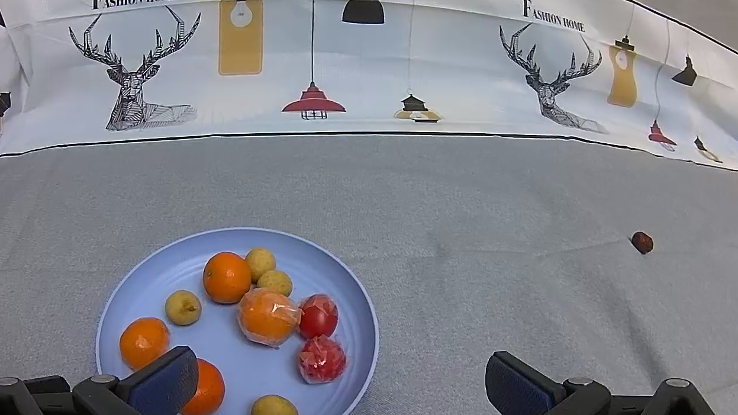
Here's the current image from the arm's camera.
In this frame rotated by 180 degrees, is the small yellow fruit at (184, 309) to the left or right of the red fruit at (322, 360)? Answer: Right
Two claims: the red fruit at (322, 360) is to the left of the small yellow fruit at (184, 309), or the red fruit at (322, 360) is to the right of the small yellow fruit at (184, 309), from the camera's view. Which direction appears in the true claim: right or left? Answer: Right
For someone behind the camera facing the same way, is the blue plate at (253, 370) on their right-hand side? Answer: No
